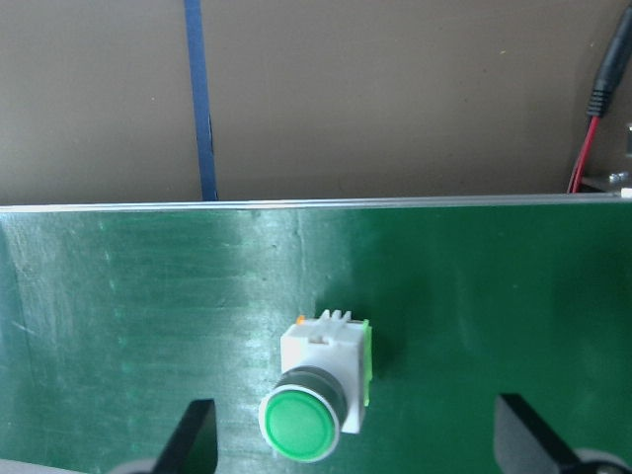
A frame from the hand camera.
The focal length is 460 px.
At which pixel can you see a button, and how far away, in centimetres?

(318, 390), 16.5 cm

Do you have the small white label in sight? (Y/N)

N

